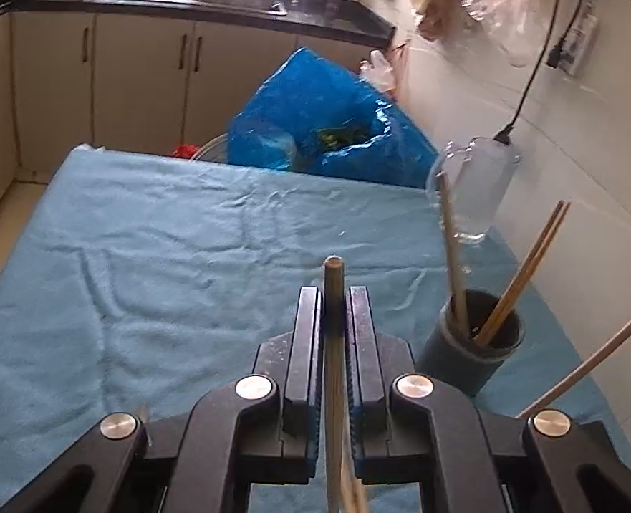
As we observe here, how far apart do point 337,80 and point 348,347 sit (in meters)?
0.885

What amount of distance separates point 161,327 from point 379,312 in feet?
0.806

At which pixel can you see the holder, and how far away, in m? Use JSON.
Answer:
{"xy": [471, 349], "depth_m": 0.367}

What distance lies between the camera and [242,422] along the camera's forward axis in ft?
0.254

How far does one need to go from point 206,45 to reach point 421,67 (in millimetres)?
744

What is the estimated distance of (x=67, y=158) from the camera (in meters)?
0.589

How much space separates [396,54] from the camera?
1.399m

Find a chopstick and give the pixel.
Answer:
(333, 395)

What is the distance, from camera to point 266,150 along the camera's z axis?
2.880 feet

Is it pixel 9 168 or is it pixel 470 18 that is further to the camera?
pixel 9 168

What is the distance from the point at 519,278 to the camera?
39.9 cm

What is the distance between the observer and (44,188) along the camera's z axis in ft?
5.268

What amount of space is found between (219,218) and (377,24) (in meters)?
1.366

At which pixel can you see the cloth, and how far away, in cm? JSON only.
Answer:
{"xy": [138, 281], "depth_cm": 45.9}

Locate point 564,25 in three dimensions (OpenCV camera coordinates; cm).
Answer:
(45.9, -40.8, 63.0)

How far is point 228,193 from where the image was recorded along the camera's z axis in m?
0.623

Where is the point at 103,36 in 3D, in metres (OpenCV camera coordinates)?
(-0.763, -0.739, 1.277)

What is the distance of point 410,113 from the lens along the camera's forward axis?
1.302m

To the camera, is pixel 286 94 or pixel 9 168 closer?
pixel 286 94

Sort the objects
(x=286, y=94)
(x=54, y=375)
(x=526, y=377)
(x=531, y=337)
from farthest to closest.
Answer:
(x=286, y=94), (x=531, y=337), (x=526, y=377), (x=54, y=375)
